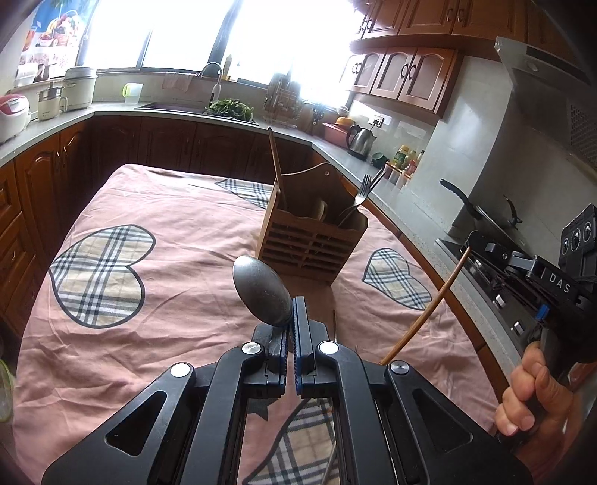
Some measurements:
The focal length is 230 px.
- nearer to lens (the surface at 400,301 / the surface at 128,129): surface at 400,301
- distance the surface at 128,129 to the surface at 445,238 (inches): 66
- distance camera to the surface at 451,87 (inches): 27
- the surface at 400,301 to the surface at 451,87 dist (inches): 42
